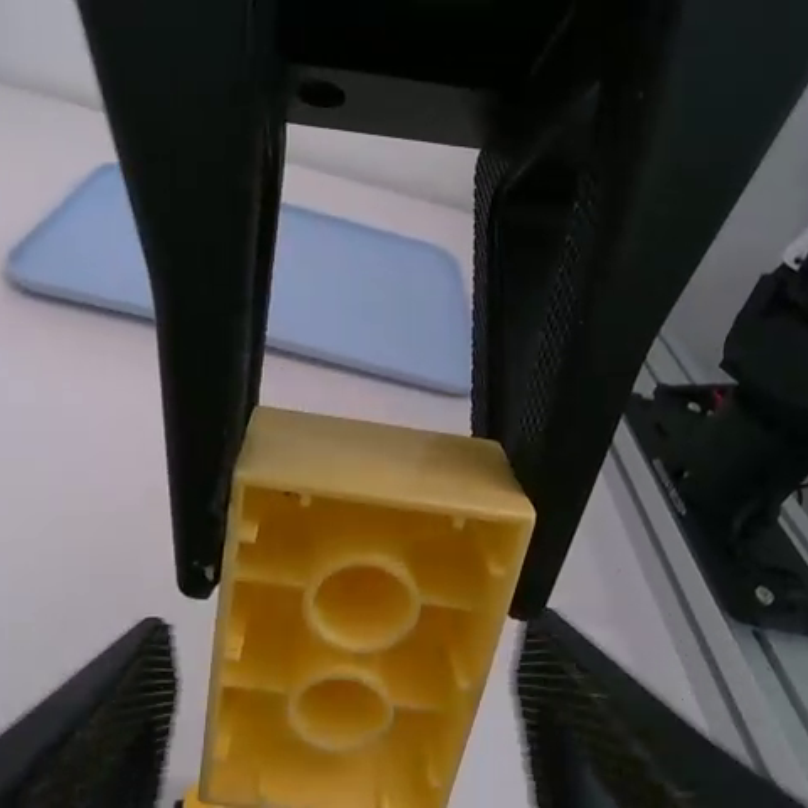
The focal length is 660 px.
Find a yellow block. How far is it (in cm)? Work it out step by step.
Location: (377, 537)
Opposite edges: (219, 602), (498, 642)
Apparent size = √((498 - 219)² + (642 - 602)²) = 282 px
True size ≈ 3.2 cm
Distance = focal length · true size / apparent size = 660 · 3.2 / 282 = 7.5 cm
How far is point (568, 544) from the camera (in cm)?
7.5
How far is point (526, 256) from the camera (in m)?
0.103
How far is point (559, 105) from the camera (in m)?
0.082
